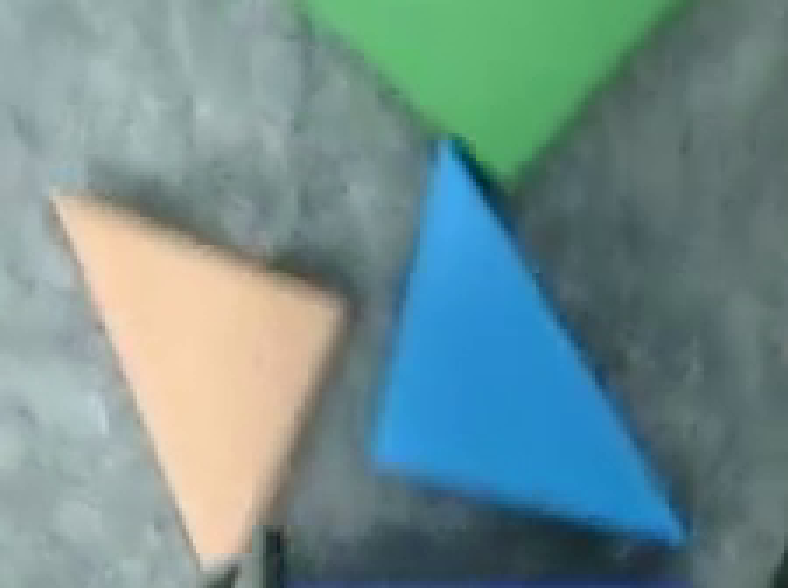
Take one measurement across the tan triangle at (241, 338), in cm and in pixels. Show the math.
Physical span ~ 2.3 cm
Edge pixels: (127, 386), (340, 297)
Apparent span = sqrt((340 - 127)**2 + (386 - 297)**2) = 231 px
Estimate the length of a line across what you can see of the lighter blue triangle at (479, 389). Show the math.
Physical span ~ 2.2 cm
Edge pixels: (371, 453), (570, 336)
Apparent span = sqrt((570 - 371)**2 + (453 - 336)**2) = 231 px
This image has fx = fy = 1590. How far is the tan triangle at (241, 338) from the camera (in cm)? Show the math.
Depth = focal length * physical span / apparent span = 1590 * 2.3 / 231 = 15.8 cm
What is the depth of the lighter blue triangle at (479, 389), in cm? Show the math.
Depth = focal length * physical span / apparent span = 1590 * 2.2 / 231 = 15.1 cm
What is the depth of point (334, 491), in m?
0.158
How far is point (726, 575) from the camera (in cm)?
15.3
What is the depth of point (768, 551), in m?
0.153
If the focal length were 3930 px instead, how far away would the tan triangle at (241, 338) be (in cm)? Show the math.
Depth = focal length * physical span / apparent span = 3930 * 2.3 / 231 = 39.1 cm
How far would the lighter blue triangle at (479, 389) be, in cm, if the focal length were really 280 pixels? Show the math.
Depth = focal length * physical span / apparent span = 280 * 2.2 / 231 = 2.7 cm
